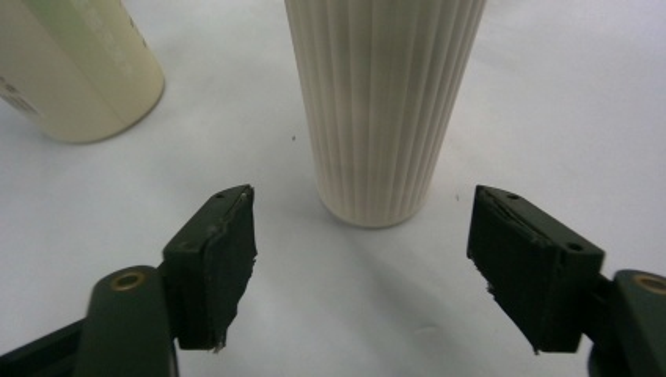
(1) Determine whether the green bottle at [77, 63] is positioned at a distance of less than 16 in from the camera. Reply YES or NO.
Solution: YES
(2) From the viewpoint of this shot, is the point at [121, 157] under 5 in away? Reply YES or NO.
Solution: NO
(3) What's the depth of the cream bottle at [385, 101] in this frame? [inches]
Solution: 4.0
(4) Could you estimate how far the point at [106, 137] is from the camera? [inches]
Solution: 7.8
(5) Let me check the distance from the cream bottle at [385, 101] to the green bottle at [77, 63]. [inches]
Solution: 6.2
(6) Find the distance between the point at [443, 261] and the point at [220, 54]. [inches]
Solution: 7.7
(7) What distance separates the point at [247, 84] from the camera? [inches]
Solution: 8.5
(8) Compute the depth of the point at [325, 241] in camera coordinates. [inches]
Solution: 6.2
